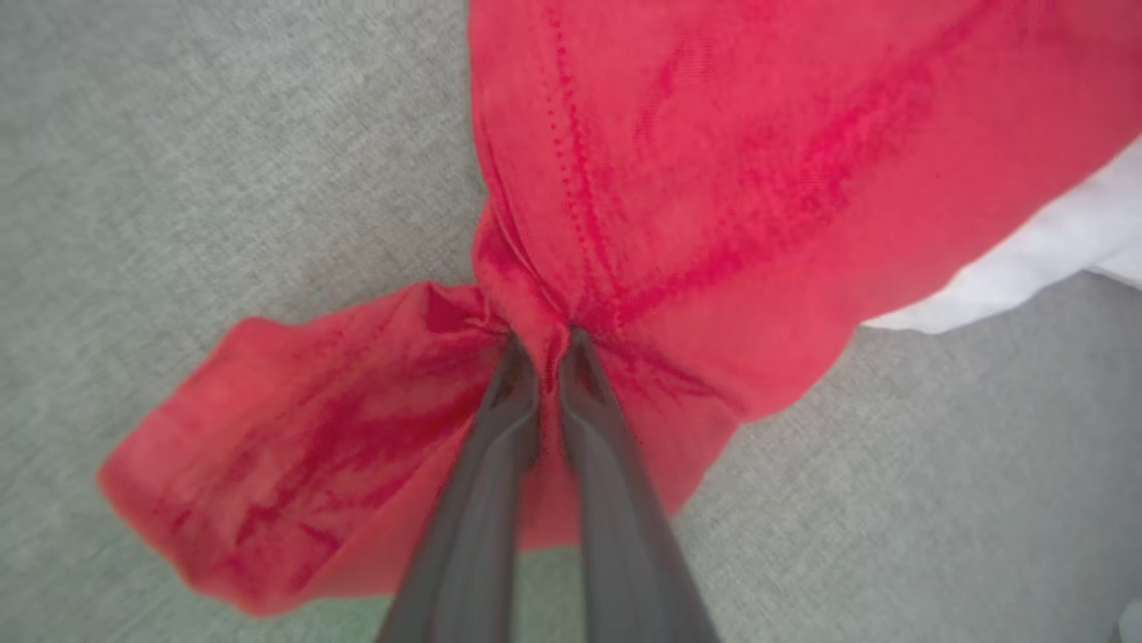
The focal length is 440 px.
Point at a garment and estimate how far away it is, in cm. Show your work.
Position in the image: (759, 159)
Edges: (471, 65), (756, 417)
Size in pixels = √((756 − 471)² + (417 − 65)²) = 453 px
Real size ≈ 10.6 cm
Distance from the camera = focal length × real size ÷ size in pixels = 440 × 10.6 ÷ 453 = 10.3 cm
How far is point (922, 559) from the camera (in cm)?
12.2
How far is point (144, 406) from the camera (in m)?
0.09
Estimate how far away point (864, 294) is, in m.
0.10
